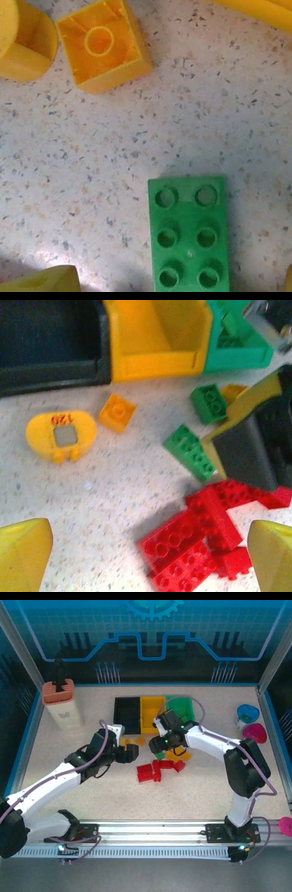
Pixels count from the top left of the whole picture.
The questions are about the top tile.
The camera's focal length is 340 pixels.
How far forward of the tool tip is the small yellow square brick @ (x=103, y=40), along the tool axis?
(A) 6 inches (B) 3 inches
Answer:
B
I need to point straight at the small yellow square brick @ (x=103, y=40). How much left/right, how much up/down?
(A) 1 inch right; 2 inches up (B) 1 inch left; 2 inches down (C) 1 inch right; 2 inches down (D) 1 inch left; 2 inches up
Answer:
D
